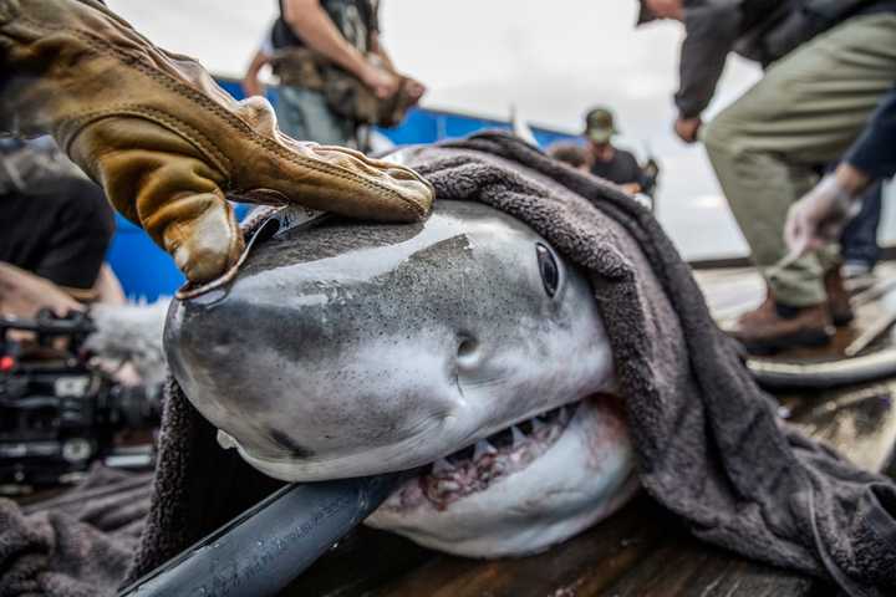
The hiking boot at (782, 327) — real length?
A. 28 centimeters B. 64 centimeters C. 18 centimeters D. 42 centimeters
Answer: A. 28 centimeters
